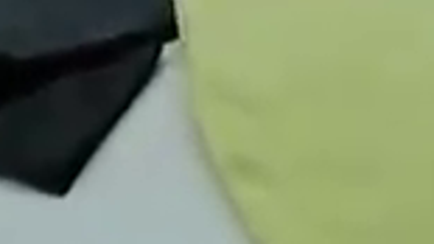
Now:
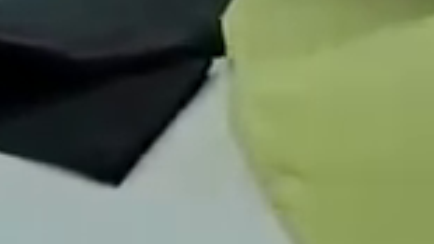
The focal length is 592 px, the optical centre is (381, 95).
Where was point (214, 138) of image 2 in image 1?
[167, 135]
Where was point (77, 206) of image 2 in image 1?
[27, 220]
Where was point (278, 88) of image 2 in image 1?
[236, 73]
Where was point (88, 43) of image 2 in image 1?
[34, 40]
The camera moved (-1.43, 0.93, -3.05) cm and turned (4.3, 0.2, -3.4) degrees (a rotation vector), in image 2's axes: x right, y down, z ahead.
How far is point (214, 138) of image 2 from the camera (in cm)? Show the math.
In image 1: (167, 135)
Lens distortion: too large to triangulate
Depth by eye ≈ 26.2 cm
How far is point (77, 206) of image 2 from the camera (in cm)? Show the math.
In image 1: (27, 220)
Lens distortion: too large to triangulate
Depth by eye ≈ 22.2 cm
